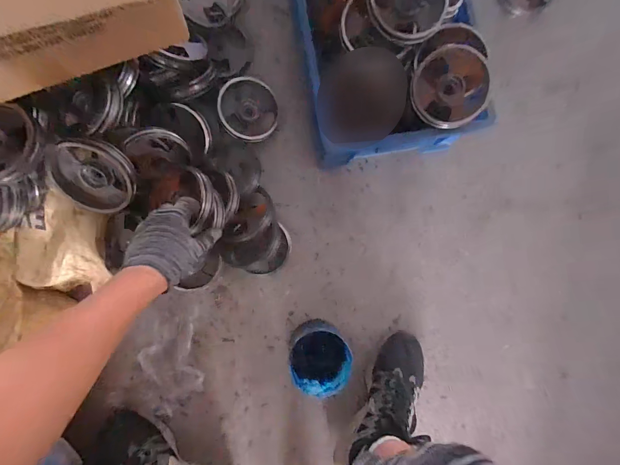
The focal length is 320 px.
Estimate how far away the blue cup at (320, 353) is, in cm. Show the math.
Edge pixels: (319, 318), (319, 398)
Actual size ~ 15.2 cm
Apparent size = 398 - 318 = 80 px
Depth = focal length * actual size / apparent size = 320 * 15.2 / 80 = 60.8 cm
